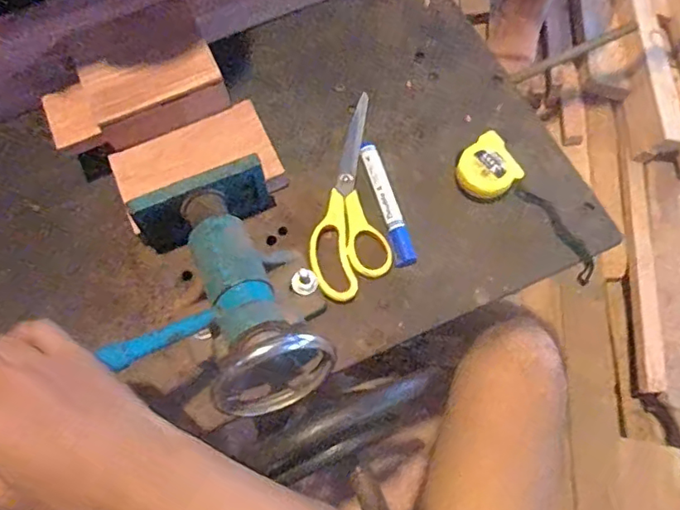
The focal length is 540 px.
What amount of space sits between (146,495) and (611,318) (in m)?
1.029

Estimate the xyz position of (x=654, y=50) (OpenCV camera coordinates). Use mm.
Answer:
(691, -451, 1213)

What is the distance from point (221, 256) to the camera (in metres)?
0.434

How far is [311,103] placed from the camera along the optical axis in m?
0.600

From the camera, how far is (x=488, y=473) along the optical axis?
0.467 meters

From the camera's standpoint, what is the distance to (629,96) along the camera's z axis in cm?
124.1

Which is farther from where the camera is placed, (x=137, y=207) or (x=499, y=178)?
(x=499, y=178)

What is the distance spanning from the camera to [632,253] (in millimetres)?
1110

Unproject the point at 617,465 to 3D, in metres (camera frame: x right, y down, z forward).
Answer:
(0.492, 0.374, 0.976)

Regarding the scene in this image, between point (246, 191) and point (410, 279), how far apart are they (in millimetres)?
177

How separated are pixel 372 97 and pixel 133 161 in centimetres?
26.3

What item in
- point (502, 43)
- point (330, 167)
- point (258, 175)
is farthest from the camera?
point (502, 43)

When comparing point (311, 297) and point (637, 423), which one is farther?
point (637, 423)

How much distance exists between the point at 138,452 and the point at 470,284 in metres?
0.328

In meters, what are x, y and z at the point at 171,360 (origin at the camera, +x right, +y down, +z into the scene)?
(-0.155, 0.097, 0.492)

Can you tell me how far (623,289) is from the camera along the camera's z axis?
1101 mm

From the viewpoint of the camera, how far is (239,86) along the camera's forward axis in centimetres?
58.8

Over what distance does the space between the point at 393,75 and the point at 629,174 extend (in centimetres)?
81.0

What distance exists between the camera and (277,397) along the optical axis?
42.3 centimetres

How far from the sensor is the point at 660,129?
1.159m

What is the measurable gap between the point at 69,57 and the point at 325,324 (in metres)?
0.388

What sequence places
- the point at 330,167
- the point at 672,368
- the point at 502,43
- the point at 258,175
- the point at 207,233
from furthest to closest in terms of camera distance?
the point at 502,43 > the point at 672,368 > the point at 330,167 > the point at 258,175 > the point at 207,233

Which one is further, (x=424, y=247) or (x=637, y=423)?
(x=637, y=423)
